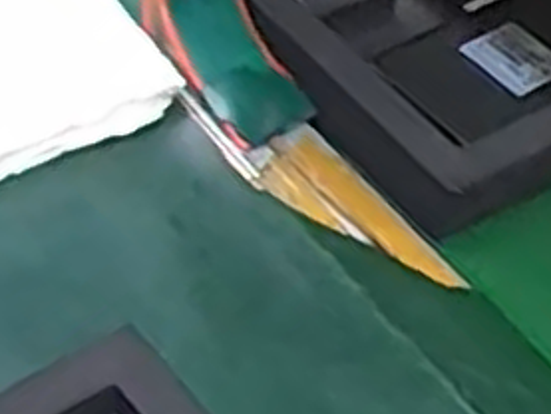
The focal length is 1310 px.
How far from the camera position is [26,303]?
0.520m

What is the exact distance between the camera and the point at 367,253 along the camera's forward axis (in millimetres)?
551

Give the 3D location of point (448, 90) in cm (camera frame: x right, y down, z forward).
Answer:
(7.9, -5.3, 61.4)

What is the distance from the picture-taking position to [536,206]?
1.896 ft

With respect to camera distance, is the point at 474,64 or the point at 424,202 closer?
the point at 424,202

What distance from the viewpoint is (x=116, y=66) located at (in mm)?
591

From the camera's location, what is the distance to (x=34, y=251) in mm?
538

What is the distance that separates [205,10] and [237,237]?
0.116 metres

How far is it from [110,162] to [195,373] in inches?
4.39

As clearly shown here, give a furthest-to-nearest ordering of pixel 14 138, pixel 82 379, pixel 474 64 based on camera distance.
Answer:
1. pixel 474 64
2. pixel 14 138
3. pixel 82 379

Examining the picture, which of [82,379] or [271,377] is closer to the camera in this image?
[82,379]

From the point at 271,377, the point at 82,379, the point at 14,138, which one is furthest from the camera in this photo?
the point at 14,138

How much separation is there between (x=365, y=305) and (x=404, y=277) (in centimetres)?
2.3

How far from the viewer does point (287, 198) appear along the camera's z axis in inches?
22.50

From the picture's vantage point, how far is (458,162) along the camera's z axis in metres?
0.562

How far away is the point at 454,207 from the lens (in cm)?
56.3

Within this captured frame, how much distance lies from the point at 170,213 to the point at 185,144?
4.2cm

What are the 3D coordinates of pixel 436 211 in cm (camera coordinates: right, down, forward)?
(6.8, 0.2, 56.4)

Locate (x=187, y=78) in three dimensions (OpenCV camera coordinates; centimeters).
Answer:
(-4.0, -5.9, 59.8)

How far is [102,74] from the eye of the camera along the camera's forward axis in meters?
0.586

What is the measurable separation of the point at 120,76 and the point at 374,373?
0.183 m

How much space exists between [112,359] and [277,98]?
18.5 cm

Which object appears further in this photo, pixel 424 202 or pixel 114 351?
pixel 424 202
